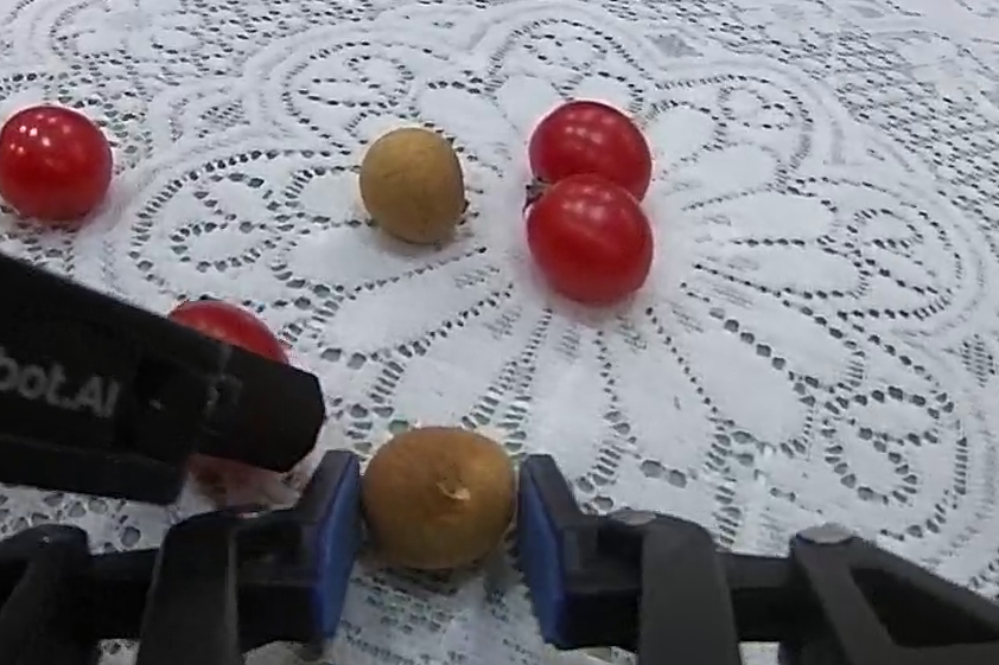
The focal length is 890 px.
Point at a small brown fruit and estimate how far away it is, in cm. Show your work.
Position in the image: (438, 491)
Opposite edges: (438, 428), (438, 570)
Size in pixels = 570 - 428 = 142 px
Physical size ≈ 2.5 cm
Distance = focal length * physical size / size in pixels = 890 * 2.5 / 142 = 15.7 cm
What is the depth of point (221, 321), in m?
0.165
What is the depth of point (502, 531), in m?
0.150
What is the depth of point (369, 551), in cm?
15.9
